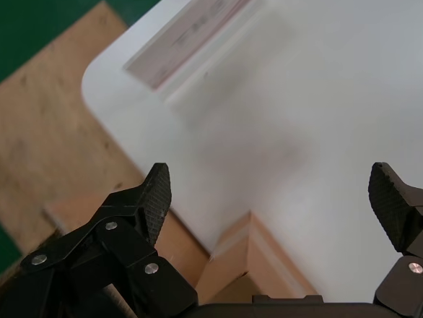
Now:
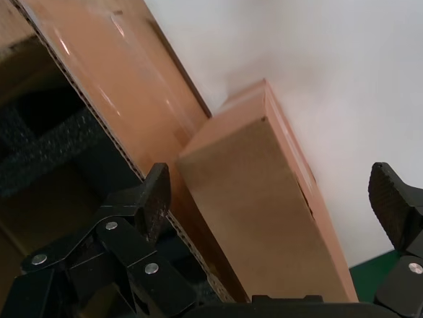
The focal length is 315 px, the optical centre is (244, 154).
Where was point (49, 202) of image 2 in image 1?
out of view
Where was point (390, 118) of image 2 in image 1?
[359, 215]
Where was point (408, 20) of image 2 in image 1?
[346, 134]
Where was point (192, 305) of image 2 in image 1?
on the gripper
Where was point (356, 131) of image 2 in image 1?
[334, 232]
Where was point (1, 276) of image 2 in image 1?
out of view
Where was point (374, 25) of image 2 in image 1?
[320, 144]
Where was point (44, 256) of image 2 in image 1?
on the gripper
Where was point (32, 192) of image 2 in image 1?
out of view
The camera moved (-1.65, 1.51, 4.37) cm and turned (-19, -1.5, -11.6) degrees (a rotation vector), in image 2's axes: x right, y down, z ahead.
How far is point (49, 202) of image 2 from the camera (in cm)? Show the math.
Same point in image 1: out of view, so can't triangulate
Depth by eye ≈ 45.8 cm
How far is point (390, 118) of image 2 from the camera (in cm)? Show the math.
Same point in image 1: (359, 215)
Lens distortion: small
Corrected for the turn = (359, 215) rotated by (19, 1.5, 11.6) degrees = (362, 133)
Shift in x = 362 - 390 = -28 px
Pixels from centre = 362 - 244 = 118 px
Depth = (focal length · move right - pixels from centre · move ahead) / shift = (315 · (-1.65) - 118 · 4.37) / (-28) = (-519.75 - 515.66) / (-28) = -1035.41 / (-28) = 37.0 cm
